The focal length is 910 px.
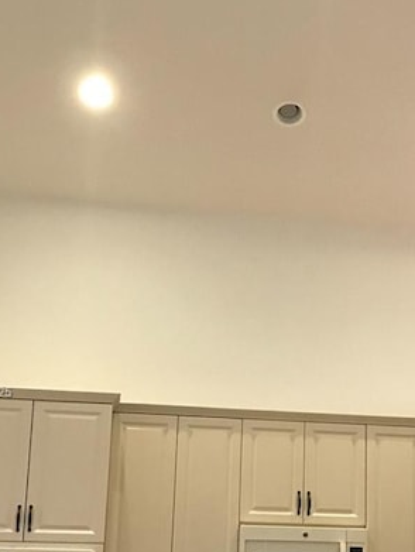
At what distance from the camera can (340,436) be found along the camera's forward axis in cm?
486

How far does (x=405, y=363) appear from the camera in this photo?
209 inches

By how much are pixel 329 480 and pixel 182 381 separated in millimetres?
1007

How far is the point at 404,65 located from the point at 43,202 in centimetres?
226

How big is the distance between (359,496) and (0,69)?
2.75 meters

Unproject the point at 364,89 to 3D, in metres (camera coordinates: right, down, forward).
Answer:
(0.71, -0.83, 4.19)

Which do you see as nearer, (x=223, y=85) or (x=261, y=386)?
(x=223, y=85)

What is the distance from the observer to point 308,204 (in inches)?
207

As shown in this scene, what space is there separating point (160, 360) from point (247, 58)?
185cm

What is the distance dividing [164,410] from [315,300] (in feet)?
3.90

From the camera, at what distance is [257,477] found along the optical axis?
4.75 meters

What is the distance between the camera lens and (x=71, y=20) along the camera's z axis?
3.90m

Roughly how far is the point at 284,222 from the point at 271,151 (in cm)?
81

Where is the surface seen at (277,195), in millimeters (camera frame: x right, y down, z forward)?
(395, -445, 5171)

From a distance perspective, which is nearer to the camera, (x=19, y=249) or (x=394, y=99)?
(x=394, y=99)

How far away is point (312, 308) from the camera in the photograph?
5351 millimetres

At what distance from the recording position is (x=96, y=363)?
512cm

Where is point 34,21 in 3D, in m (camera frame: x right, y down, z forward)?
(-0.69, -1.01, 3.91)

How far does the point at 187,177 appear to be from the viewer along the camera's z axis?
5.01 meters

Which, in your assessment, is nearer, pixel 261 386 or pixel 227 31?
pixel 227 31

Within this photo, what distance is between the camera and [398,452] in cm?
488
